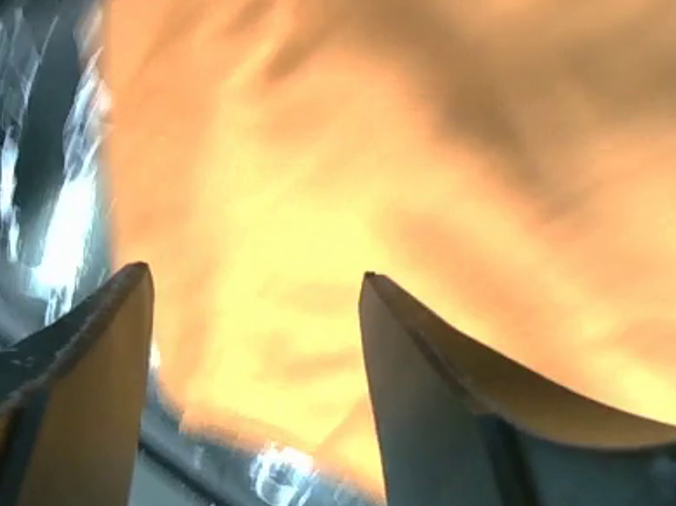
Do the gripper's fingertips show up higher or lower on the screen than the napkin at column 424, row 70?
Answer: Lower.
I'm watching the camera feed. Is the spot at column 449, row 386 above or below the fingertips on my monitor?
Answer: Below.
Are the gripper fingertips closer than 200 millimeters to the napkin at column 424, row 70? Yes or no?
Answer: Yes.
